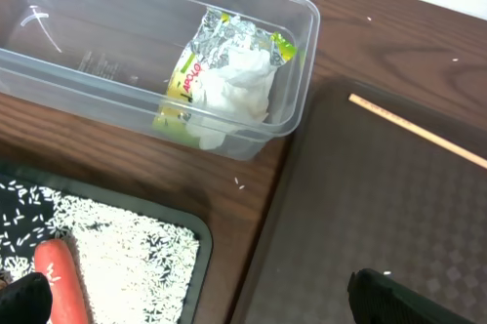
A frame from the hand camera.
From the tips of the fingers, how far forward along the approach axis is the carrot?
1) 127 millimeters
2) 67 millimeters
1

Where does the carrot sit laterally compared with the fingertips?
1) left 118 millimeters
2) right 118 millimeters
1

